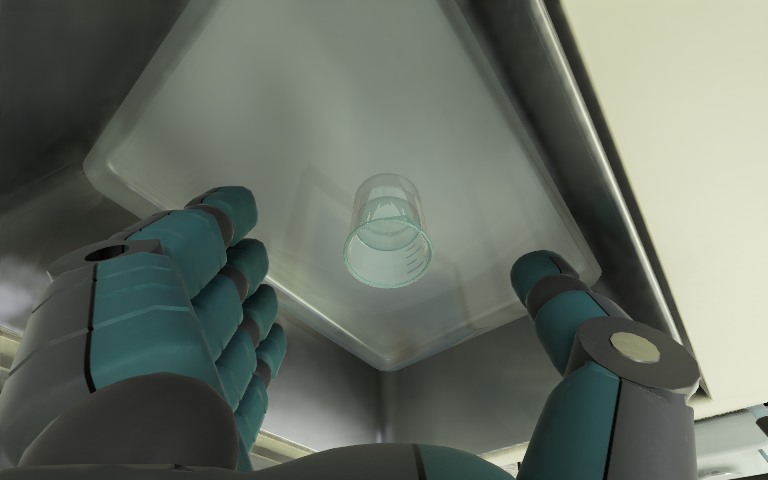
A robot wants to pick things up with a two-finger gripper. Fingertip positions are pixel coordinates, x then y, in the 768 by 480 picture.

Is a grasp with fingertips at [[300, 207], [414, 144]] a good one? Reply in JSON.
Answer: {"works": false, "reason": "slips"}

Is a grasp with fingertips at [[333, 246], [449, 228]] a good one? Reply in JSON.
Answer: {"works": true}

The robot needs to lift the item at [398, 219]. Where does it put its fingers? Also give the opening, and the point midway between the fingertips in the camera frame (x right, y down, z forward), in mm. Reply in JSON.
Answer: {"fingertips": [[331, 228], [443, 226]], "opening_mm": 76, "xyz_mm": [2, -9, 211]}

